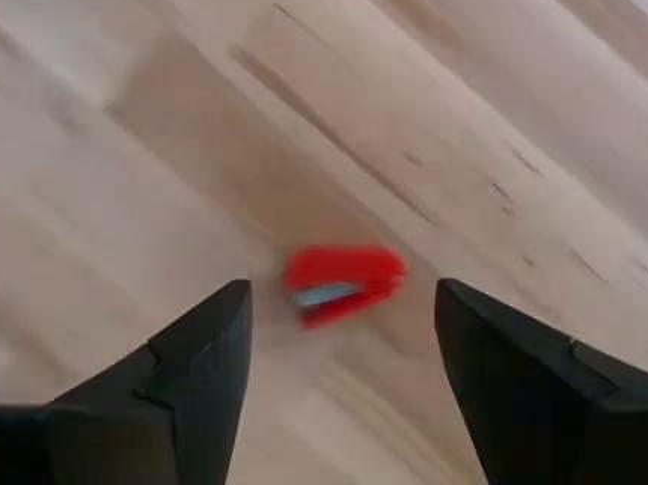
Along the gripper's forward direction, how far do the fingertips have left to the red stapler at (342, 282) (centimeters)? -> Around 4.6 centimeters to go.
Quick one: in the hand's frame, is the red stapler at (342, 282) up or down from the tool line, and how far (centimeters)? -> It's 2.1 centimeters down.
